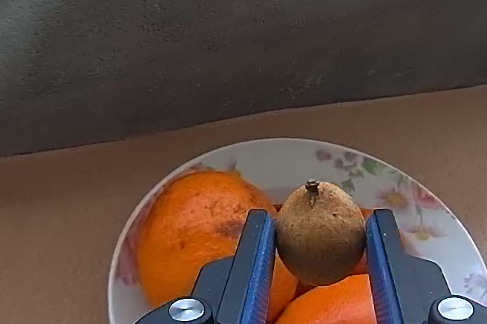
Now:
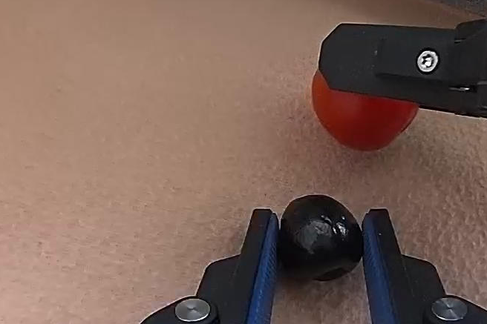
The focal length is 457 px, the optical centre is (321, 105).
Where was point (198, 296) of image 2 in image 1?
on the gripper
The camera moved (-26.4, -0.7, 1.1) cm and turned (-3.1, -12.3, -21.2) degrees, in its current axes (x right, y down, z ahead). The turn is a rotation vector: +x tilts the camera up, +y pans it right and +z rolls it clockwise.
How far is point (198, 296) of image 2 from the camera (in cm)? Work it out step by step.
In image 1: it moves with the camera, so can't triangulate
Depth ≈ 8.6 cm
